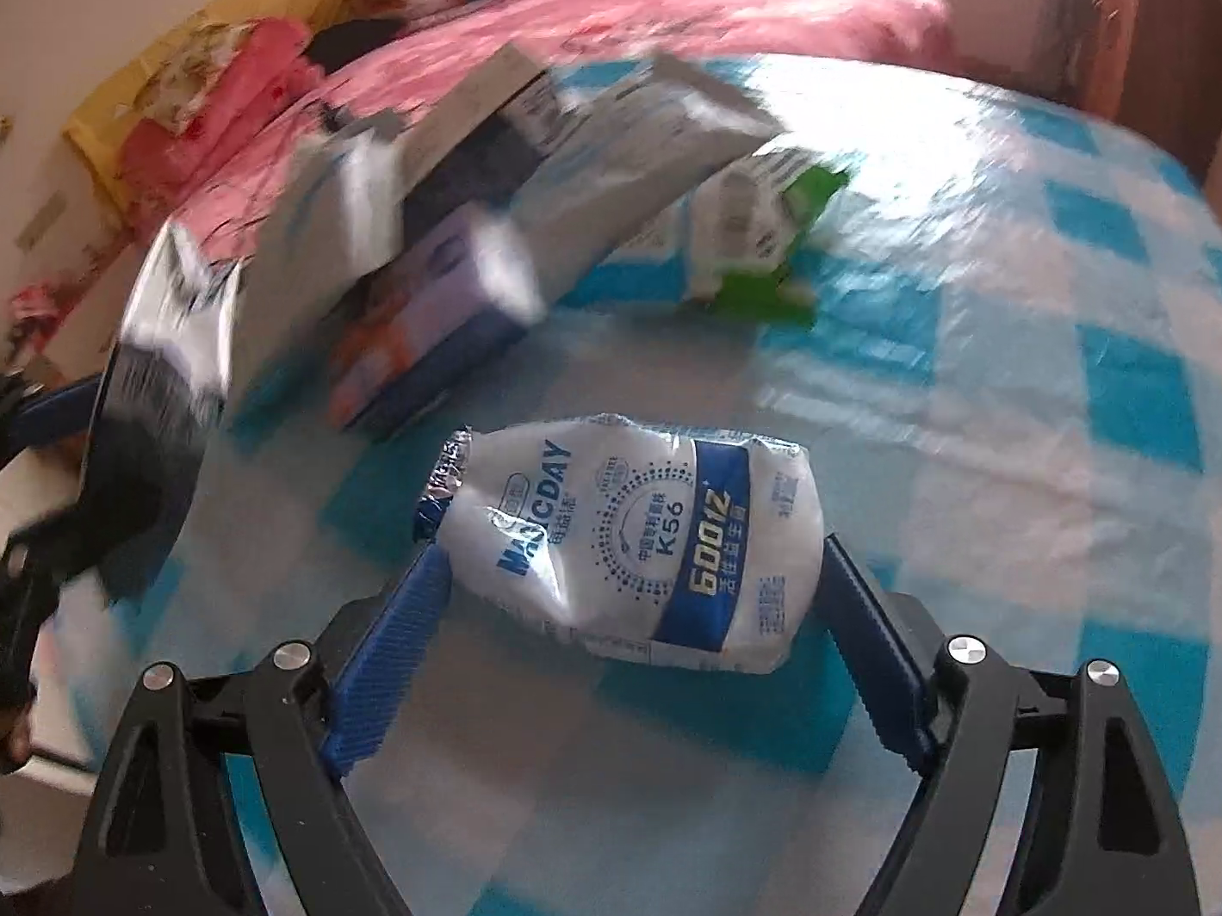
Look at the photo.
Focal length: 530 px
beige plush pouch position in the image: not in the image
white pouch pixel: <632, 533>
